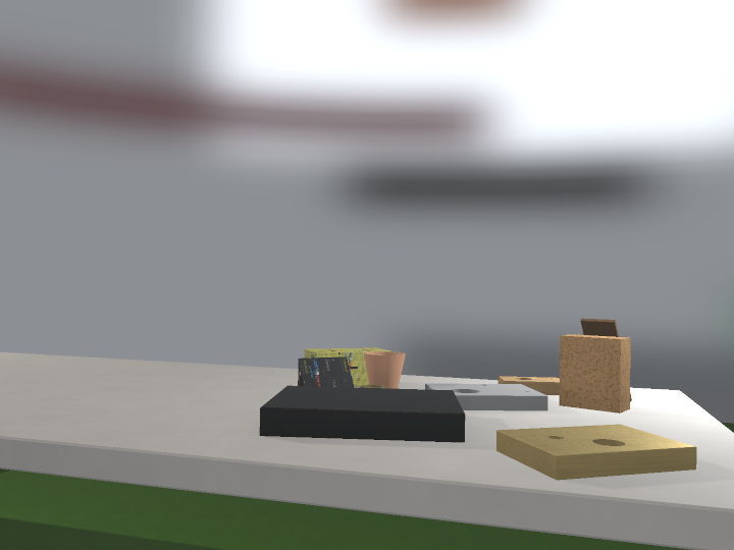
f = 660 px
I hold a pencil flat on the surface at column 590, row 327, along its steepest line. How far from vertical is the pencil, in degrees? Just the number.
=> 33
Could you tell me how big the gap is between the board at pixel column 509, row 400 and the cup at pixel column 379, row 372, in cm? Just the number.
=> 3.9
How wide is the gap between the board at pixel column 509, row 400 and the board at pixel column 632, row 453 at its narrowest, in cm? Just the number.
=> 17.2
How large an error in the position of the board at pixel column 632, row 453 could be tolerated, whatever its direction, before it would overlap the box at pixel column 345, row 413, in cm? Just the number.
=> 3.8
